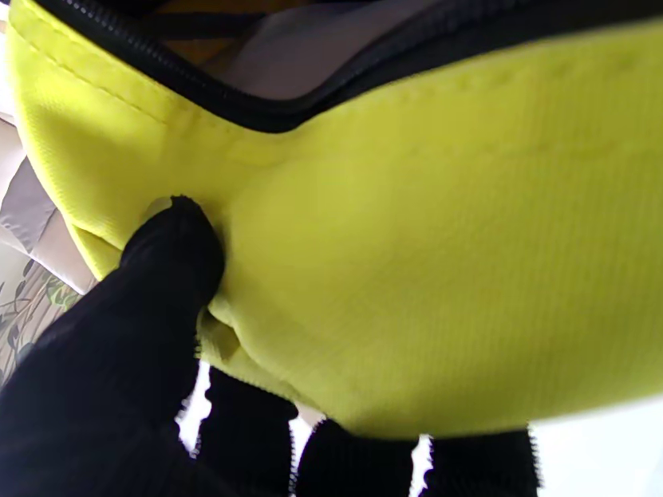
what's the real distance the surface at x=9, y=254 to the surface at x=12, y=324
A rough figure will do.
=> 129 mm
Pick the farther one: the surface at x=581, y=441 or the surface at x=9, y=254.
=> The surface at x=9, y=254
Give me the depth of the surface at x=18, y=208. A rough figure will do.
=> 715 mm
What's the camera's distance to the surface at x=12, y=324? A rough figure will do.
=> 635 mm
